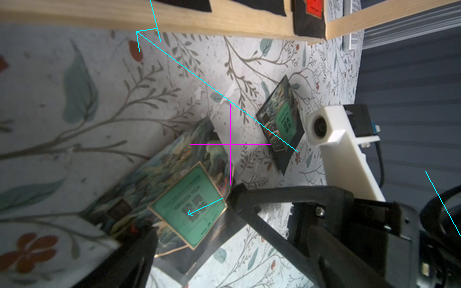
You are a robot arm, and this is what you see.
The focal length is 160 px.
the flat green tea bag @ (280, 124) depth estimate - 187 mm
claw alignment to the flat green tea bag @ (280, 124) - right: 58 mm and up: 22 mm
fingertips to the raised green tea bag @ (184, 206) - 35 mm
